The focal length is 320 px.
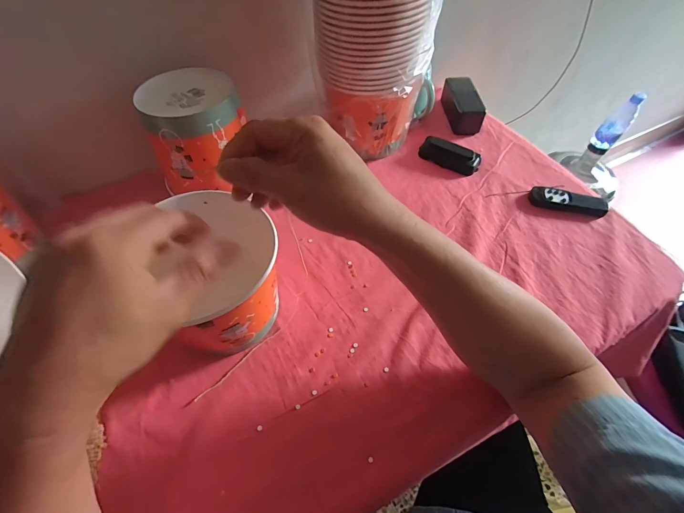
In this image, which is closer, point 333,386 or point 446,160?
point 333,386

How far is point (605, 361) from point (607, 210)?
24.6cm

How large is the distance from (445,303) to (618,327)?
1.022 ft

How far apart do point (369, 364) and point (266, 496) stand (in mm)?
171

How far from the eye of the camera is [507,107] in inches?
41.64

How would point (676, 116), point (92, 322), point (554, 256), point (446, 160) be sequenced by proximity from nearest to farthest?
point (92, 322) → point (554, 256) → point (446, 160) → point (676, 116)

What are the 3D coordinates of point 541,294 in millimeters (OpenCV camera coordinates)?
(276, 52, 448)

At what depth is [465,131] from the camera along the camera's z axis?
64.8 centimetres

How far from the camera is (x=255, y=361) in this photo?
396 millimetres

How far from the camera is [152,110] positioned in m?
0.417

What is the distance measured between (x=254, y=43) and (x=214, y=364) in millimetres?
465

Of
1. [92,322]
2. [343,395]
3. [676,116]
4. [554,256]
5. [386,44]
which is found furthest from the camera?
[676,116]

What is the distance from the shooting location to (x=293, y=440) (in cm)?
35.1

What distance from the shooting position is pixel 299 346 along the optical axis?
404 mm

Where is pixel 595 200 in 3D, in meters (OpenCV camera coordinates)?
(0.410, -0.090, 0.521)

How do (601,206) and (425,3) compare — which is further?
(601,206)

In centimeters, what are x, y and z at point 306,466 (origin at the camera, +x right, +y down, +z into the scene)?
(-3.8, 22.2, 34.3)

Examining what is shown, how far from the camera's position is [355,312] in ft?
1.411

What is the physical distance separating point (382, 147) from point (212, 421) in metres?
0.491

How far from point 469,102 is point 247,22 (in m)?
0.417

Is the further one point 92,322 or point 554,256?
point 554,256

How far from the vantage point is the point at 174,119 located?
0.422 metres

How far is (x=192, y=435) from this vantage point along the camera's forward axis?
0.345 meters
